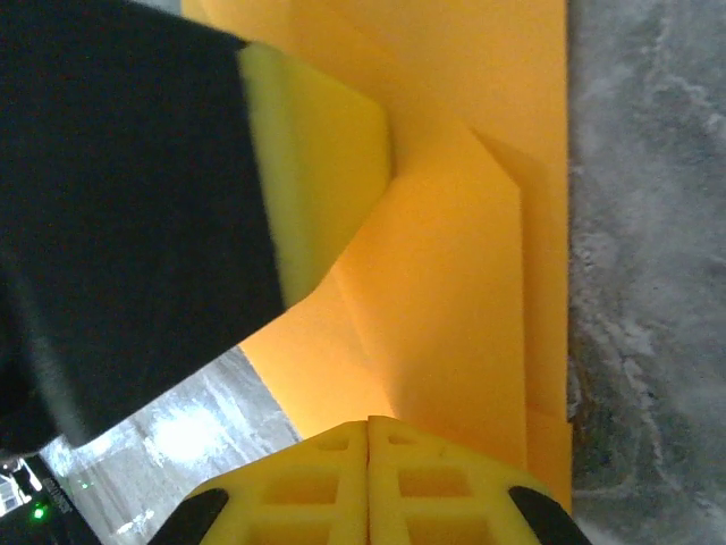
Find the distance between the spot at [334, 379] and the camera.
A: 3 inches B: 4 inches

B: 4 inches

Which has the larger distance to the camera, the spot at [677, 497] or the spot at [432, 428]?
A: the spot at [677, 497] B: the spot at [432, 428]

B: the spot at [432, 428]

At what distance from the camera does the spot at [356, 30] appear?
A: 3 inches B: 6 inches

A: 3 inches

The spot at [504, 377] is how far from the camera?
A: 2 inches B: 3 inches C: 6 inches

B: 3 inches

